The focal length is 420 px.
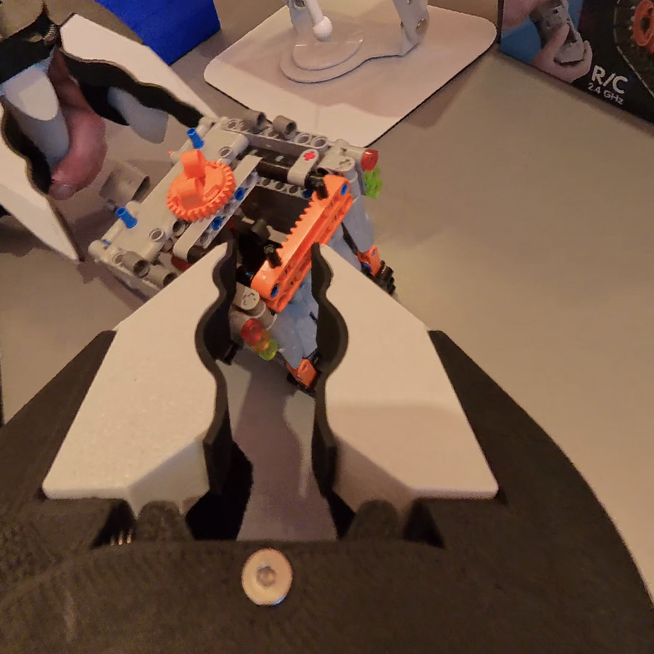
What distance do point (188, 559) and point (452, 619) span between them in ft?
0.100

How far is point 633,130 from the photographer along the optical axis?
252 mm

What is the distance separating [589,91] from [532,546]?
0.974ft

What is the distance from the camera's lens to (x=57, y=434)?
6.6cm

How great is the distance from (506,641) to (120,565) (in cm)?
4.4

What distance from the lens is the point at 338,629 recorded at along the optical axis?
49mm

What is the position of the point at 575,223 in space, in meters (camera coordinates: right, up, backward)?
(0.125, 0.057, -0.235)

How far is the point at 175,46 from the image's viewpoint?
1.305 feet

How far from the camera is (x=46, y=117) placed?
20.5 cm

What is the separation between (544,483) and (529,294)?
169 mm

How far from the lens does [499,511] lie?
0.221 ft

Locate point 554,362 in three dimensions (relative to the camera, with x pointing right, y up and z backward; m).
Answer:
(0.097, -0.013, -0.207)

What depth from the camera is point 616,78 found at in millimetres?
247

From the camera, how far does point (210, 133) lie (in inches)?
6.94
